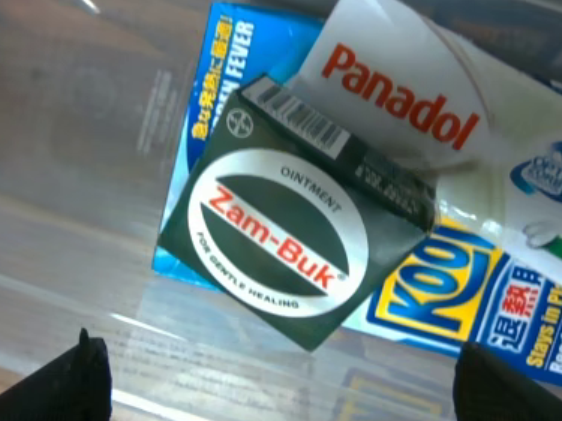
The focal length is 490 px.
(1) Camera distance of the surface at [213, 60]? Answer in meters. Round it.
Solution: 0.17 m
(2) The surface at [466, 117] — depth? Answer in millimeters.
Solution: 141 mm
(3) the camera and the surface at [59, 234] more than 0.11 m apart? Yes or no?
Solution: yes
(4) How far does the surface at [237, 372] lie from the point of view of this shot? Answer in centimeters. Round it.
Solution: 22 cm
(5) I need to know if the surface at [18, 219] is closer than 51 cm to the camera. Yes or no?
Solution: yes
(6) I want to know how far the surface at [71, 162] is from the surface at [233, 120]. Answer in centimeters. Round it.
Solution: 11 cm
